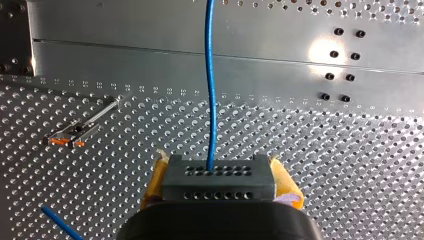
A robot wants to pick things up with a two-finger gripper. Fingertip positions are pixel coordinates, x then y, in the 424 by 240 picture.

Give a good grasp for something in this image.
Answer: [[42, 130], [106, 134]]

